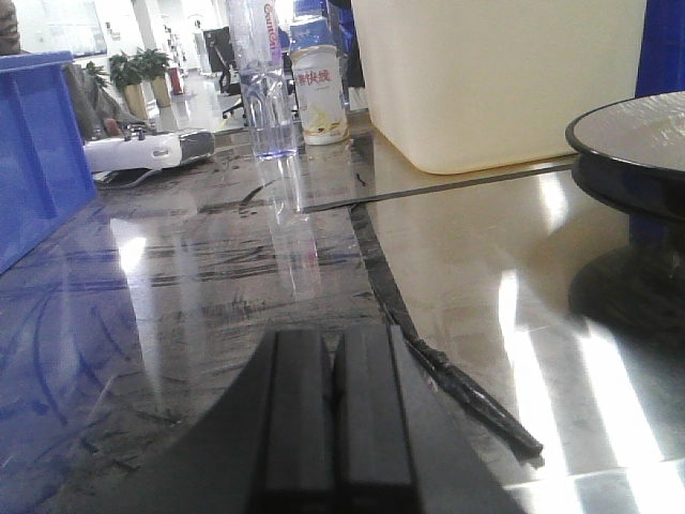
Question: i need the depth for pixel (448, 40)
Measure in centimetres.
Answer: 46.6 centimetres.

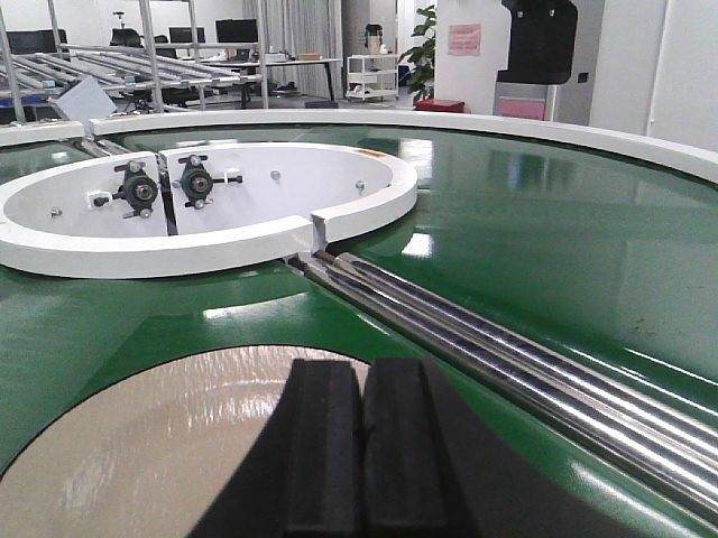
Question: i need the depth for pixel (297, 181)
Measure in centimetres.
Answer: 108.3 centimetres.

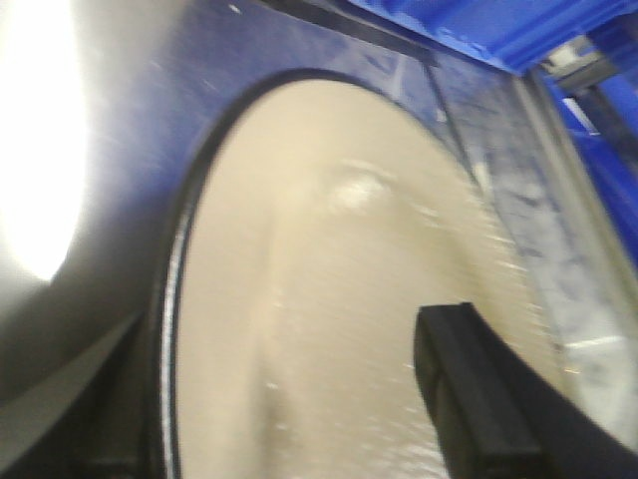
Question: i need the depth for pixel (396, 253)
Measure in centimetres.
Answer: 20.7 centimetres.

